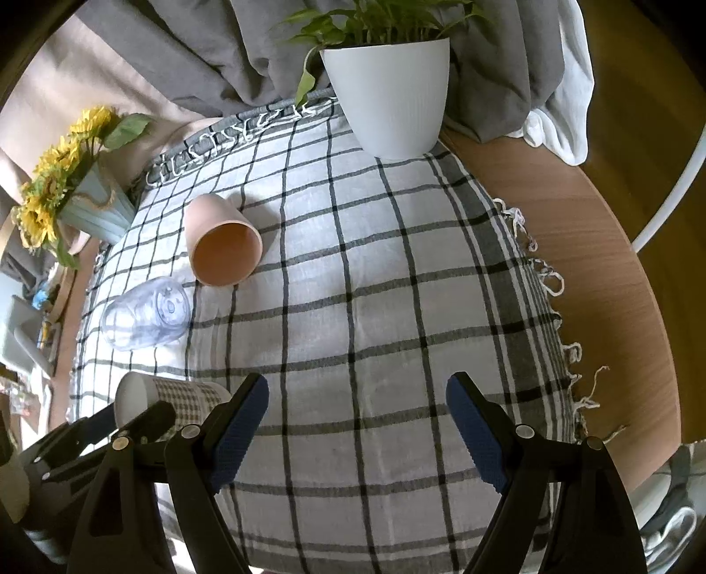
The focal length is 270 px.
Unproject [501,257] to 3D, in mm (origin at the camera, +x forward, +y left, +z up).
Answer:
(215, -129, 41)

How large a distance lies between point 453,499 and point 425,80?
36.0 cm

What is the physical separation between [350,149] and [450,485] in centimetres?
37.8

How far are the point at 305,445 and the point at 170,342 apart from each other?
18.9cm

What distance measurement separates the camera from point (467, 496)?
148 mm

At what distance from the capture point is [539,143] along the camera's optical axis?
271mm

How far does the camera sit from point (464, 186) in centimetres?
25.2

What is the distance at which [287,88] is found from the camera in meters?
0.32

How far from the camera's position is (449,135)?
308mm

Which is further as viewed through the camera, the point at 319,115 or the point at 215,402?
the point at 319,115

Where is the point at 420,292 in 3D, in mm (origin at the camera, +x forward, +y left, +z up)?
(220, -52, 9)

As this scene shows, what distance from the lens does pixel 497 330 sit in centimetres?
19.3

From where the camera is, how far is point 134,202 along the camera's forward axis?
1.324 feet

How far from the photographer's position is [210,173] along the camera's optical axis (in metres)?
0.37

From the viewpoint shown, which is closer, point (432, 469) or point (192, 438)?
point (192, 438)

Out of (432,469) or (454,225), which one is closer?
(432,469)

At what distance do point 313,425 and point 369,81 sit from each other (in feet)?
1.00

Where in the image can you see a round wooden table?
(596, 265)
